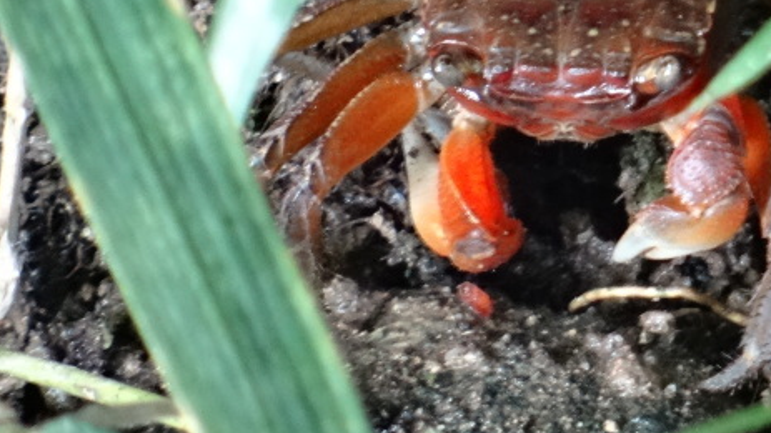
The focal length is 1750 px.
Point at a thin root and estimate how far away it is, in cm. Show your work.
Position in the image: (656, 297)
Endpoints: (572, 300), (746, 318)
Size in pixels = √((746 - 572)² + (318 - 300)²) = 175 px
Real size ≈ 1.7 cm
Distance from the camera = focal length · real size / size in pixels = 1750 · 1.7 / 175 = 17.0 cm
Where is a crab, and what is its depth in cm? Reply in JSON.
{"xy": [578, 80], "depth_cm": 16.1}
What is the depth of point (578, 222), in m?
0.182
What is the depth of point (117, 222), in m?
0.108
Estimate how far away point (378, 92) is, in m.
0.174
